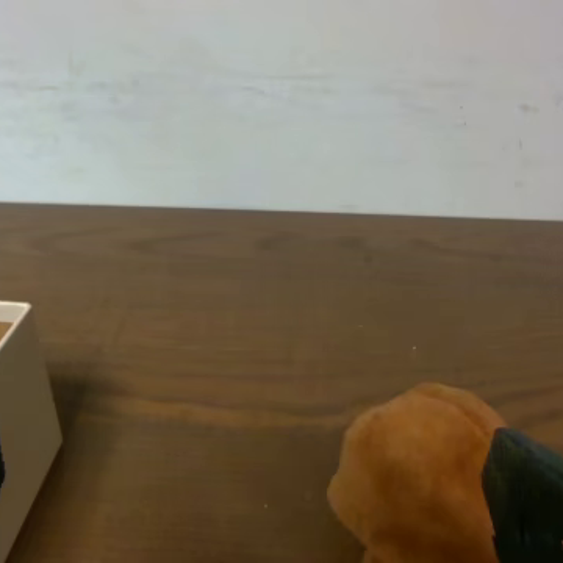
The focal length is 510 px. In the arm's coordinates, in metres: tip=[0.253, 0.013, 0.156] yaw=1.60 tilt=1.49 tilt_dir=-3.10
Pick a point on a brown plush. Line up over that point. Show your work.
Brown plush: pixel (404, 493)
Spot straight below the gripper: below the image
Gap right in the image: about 0.066 m
Gap up in the image: about 0.074 m
Image right, in the arm's axes = (cos(yaw), sin(yaw)) = (cos(1.60), sin(1.60)) = (-0.029, 1.000)
Image up, in the arm's axes = (-sin(yaw), cos(yaw)) = (-1.000, -0.029)
Move = gap right * image right + gap up * image up = 0.066 * (-0.029, 1.000) + 0.074 * (-1.000, -0.029) = (-0.076, 0.064) m
New position = tip + move = (0.253, 0.013) + (-0.076, 0.064) = (0.177, 0.077) m
Distance to move = sqrt((-0.076)^2 + 0.064^2) = 0.099 m
Already lined up (within 0.02 m)? 0.099 >= 0.02, so no
